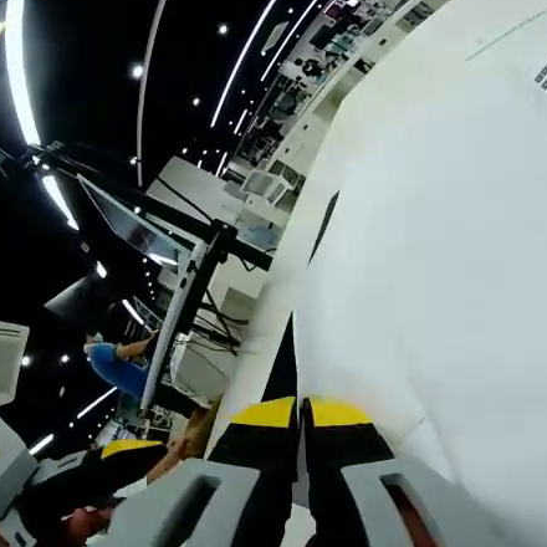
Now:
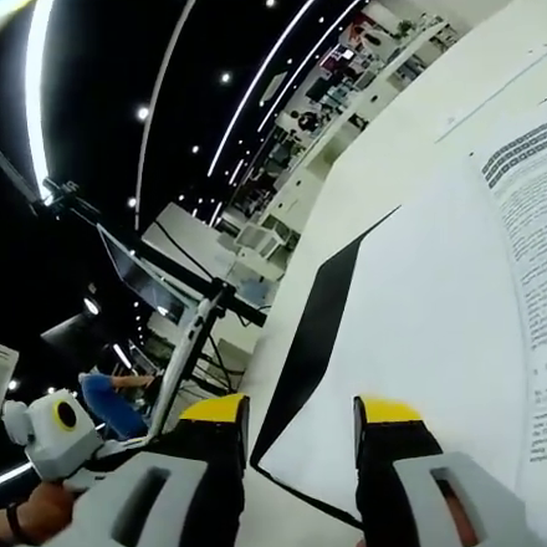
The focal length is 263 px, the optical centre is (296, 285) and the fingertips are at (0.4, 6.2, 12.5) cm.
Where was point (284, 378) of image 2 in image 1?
[291, 330]
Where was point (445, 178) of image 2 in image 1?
[488, 88]
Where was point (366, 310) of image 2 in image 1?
[390, 244]
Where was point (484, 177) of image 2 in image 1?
[539, 86]
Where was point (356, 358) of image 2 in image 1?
[382, 300]
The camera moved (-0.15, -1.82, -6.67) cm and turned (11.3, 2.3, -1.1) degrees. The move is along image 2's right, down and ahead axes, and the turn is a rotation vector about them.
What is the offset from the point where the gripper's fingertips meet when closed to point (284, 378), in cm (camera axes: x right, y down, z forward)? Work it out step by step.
Match in image 1: (291, 330)
Lens distortion: too large to triangulate
Depth by eye ≈ 32.4 cm
Right of the camera ≈ -1.6 cm
Down from the camera ≈ 12.0 cm
Offset = (right, down, depth) - fingertips = (-1.6, 12.0, 32.4) - (0.4, 6.2, 12.5) = (-2.0, 5.8, 19.9) cm
Would the fingertips close on that exact spot? no
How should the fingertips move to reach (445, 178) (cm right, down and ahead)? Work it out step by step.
Match in image 1: (488, 88)
Lens distortion: too large to triangulate
Depth by eye ≈ 22.2 cm
Right of the camera ≈ 15.3 cm
Down from the camera ≈ -11.0 cm
Offset = (right, down, depth) - fingertips = (15.3, -11.0, 22.2) - (0.4, 6.2, 12.5) = (14.9, -17.2, 9.7) cm
Would the fingertips close on that exact spot? no
